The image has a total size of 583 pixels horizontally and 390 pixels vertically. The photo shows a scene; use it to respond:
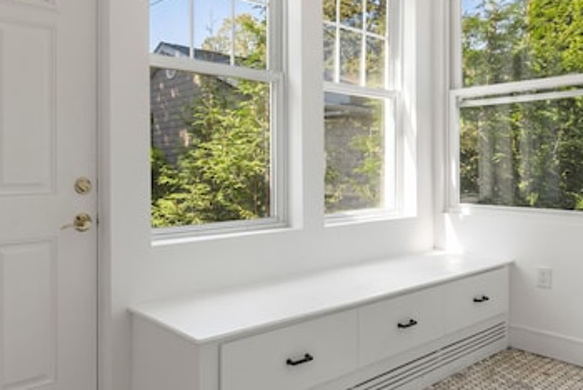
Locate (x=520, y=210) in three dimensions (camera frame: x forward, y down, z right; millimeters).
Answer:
(3333, 86, 1331)

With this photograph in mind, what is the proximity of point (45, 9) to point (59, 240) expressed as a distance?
34.1 inches

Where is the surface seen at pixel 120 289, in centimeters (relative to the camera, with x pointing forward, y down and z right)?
(202, 37, -68)

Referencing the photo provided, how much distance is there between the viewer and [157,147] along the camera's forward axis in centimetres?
225

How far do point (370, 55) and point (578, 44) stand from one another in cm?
110

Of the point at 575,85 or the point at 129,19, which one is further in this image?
the point at 575,85

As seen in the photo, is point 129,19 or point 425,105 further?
point 425,105

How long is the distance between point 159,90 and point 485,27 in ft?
7.25

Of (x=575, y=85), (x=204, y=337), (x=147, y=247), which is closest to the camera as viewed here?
(x=204, y=337)

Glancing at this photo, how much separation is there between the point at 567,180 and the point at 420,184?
2.62 ft

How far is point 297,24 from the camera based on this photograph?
2.74 m

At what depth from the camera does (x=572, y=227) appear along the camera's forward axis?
3.11 meters

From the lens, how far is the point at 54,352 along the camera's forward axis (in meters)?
1.91

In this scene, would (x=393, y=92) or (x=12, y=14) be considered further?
(x=393, y=92)

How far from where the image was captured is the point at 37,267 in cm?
184

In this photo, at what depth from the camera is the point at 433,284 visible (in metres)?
2.66

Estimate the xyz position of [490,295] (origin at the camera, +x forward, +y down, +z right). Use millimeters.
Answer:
(3121, 553, 1081)

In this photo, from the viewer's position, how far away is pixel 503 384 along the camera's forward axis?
2.80 m

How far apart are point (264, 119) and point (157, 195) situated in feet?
2.51

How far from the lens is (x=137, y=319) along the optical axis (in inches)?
78.8

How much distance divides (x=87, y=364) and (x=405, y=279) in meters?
1.55

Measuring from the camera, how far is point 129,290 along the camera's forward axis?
6.71 ft

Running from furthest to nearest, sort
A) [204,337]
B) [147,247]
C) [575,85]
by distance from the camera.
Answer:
[575,85] > [147,247] > [204,337]
